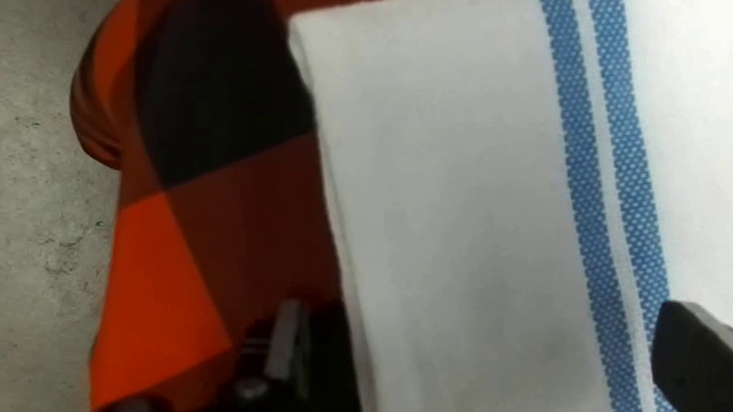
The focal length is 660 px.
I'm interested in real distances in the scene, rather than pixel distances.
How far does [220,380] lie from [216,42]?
81 millimetres

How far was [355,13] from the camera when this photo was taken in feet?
0.499

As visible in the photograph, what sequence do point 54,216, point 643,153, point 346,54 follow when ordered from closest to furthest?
point 346,54
point 643,153
point 54,216

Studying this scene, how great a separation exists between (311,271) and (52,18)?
0.801 m

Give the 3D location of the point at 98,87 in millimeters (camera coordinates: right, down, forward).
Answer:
(-83, -36, 205)

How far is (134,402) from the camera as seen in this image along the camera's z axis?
10.6cm

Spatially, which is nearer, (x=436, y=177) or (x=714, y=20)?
(x=436, y=177)

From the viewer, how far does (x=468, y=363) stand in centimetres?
16.2

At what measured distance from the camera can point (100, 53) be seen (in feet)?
0.678

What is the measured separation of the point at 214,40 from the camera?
156 mm

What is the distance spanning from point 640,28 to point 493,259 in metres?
0.071

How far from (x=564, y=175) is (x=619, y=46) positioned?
1.44 inches

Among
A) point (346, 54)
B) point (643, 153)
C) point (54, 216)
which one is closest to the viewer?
point (346, 54)

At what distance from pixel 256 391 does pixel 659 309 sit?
11.4 centimetres

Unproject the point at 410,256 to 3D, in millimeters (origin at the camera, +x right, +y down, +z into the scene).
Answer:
(10, 12, 157)

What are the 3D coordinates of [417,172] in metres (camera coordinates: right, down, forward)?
(0.012, -0.008, 0.157)

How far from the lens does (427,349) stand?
158 mm

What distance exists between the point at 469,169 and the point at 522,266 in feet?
0.093

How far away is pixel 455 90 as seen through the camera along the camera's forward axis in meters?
0.159

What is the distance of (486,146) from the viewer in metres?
0.161

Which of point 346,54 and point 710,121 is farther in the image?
point 710,121

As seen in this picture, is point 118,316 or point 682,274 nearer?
point 118,316

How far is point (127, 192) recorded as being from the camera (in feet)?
0.518
